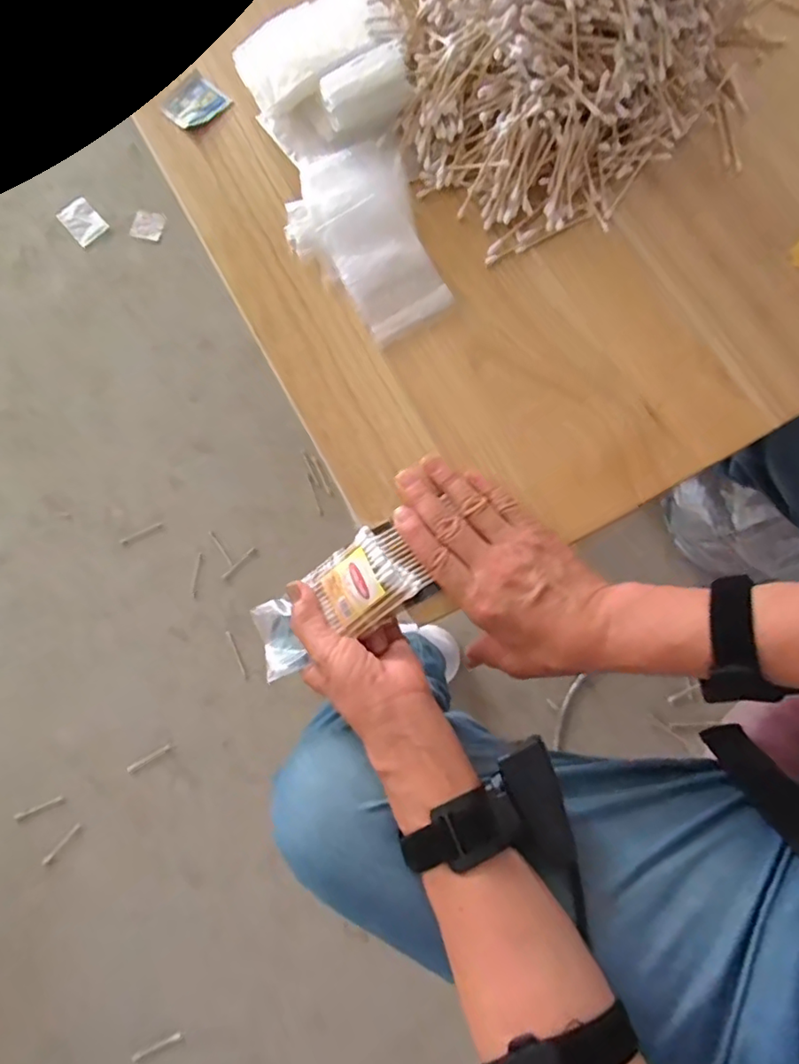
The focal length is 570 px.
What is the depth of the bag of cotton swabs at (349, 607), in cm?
41.1
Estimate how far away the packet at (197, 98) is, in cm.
50.4
